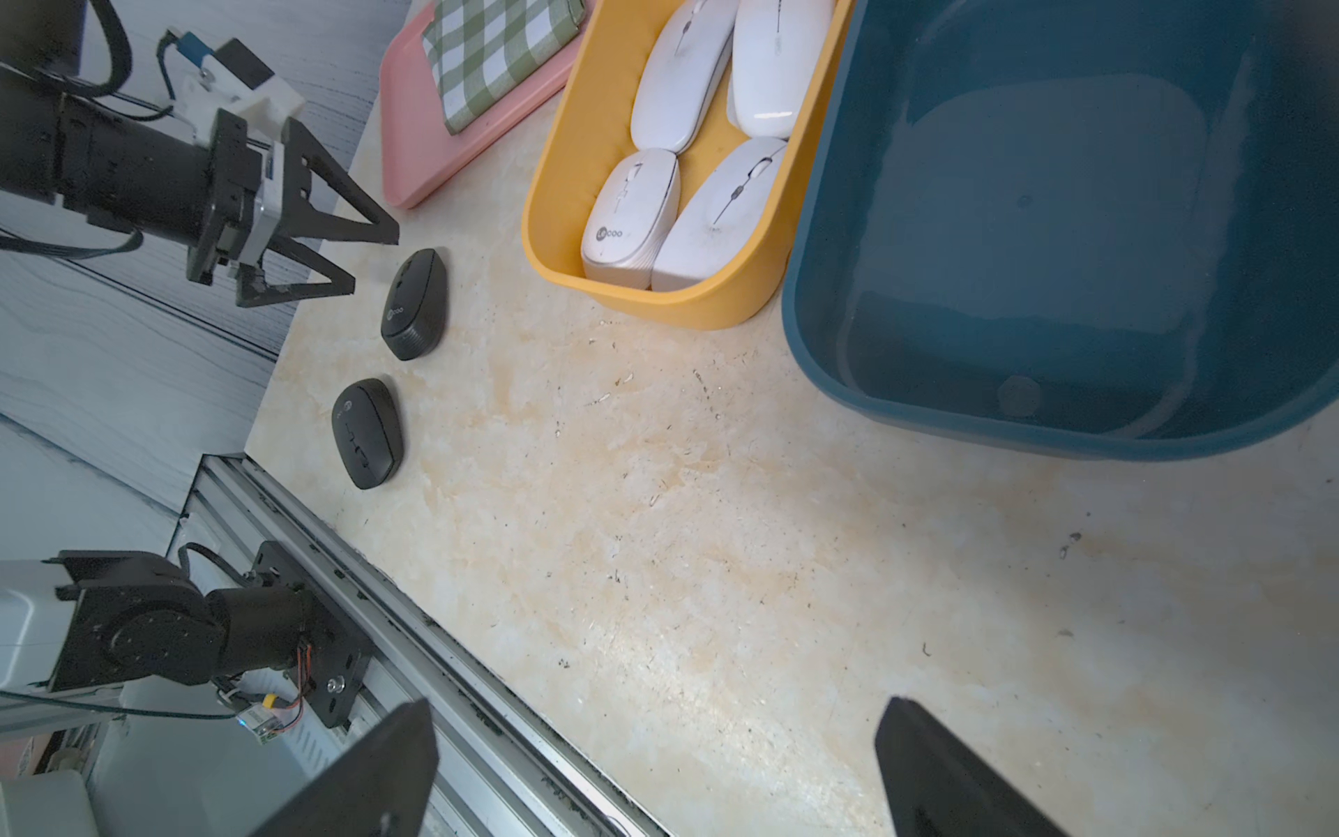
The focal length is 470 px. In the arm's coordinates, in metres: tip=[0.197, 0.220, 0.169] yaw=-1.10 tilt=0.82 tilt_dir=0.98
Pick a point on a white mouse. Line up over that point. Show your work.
White mouse: at (690, 54)
Spot straight below the gripper: (813, 622)
Gap right in the picture ≈ -0.046 m
Gap up in the picture ≈ 0.311 m
Picture right, in the arm's axes = (cos(yaw), sin(yaw)) = (cos(-1.10), sin(-1.10)) = (0.454, -0.891)
Picture up, in the arm's axes = (-sin(yaw), cos(yaw)) = (0.891, 0.454)
Move = gap right * picture right + gap up * picture up = -0.046 * (0.454, -0.891) + 0.311 * (0.891, 0.454) = (0.256, 0.182) m
New position = tip + move = (0.197, 0.220) + (0.256, 0.182) = (0.453, 0.402) m
Length of the move = sqrt(0.256^2 + 0.182^2) = 0.314 m
Lined up before moving (within 0.02 m)? 0.314 >= 0.02, so no
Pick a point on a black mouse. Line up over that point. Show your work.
Black mouse: at (415, 300)
Spot straight below the gripper: (813, 622)
Gap right in the picture ≈ -0.290 m
Gap up in the picture ≈ 0.216 m
Picture right, in the arm's axes = (cos(yaw), sin(yaw)) = (cos(-1.10), sin(-1.10)) = (0.454, -0.891)
Picture up, in the arm's axes = (-sin(yaw), cos(yaw)) = (0.891, 0.454)
Move = gap right * picture right + gap up * picture up = -0.290 * (0.454, -0.891) + 0.216 * (0.891, 0.454) = (0.061, 0.356) m
New position = tip + move = (0.197, 0.220) + (0.061, 0.356) = (0.258, 0.576) m
Length of the move = sqrt(0.061^2 + 0.356^2) = 0.361 m
Lined up before moving (within 0.02 m)? 0.361 >= 0.02, so no
